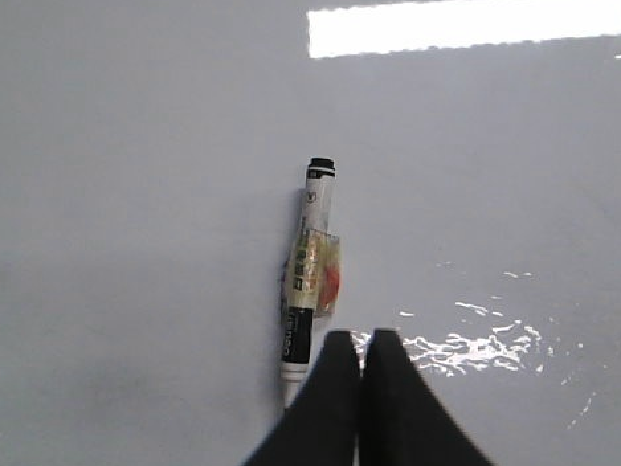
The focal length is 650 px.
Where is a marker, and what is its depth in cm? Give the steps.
Location: (302, 285)
Edge pixels: (287, 280), (321, 284)
Size in pixels = sqrt((321 - 287)**2 + (284 - 280)**2) = 34 px
Real size ~ 1.8 cm
Depth = focal length * real size / size in pixels = 650 * 1.8 / 34 = 34.4 cm
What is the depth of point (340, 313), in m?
0.360
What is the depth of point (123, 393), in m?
0.338
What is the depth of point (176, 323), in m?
0.348
